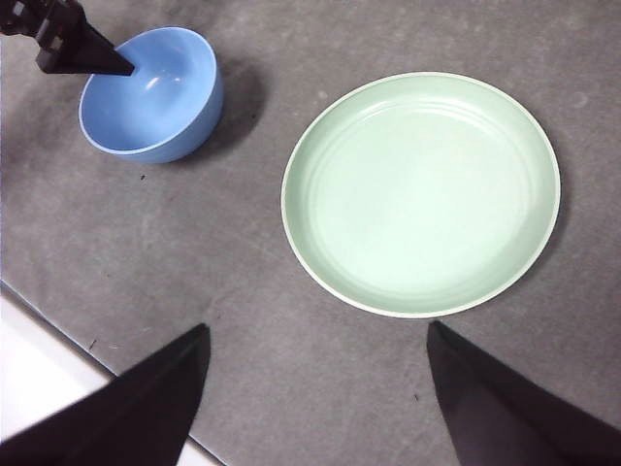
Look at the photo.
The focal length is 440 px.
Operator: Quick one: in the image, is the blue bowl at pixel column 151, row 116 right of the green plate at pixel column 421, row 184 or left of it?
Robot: left
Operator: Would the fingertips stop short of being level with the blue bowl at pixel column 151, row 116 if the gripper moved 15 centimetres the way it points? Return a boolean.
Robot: True
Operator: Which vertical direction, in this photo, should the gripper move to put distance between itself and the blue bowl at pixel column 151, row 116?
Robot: down
